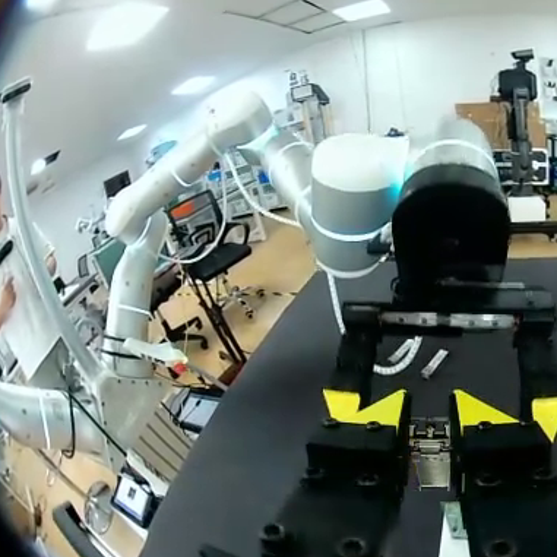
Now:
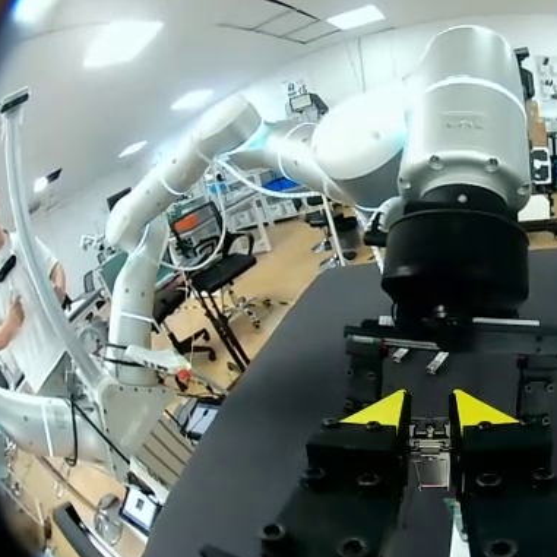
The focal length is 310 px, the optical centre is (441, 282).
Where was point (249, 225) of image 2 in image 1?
[245, 213]
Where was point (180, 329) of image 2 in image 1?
[173, 316]
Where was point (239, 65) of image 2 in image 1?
[242, 52]
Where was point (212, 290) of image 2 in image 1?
[207, 278]
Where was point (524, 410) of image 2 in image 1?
moved
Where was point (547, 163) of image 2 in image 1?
[545, 164]
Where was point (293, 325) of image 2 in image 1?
[289, 324]
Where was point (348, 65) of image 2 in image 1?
[352, 56]
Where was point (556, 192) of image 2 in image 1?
[553, 194]
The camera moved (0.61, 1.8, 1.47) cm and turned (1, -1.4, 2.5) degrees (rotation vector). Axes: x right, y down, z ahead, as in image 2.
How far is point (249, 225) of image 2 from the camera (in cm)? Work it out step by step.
Same point in image 1: (245, 213)
Lens distortion: too large to triangulate
Depth by eye ≈ 394.9 cm
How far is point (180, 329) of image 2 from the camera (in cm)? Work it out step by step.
Same point in image 1: (173, 316)
Lens distortion: too large to triangulate
Depth by eye ≈ 207.6 cm
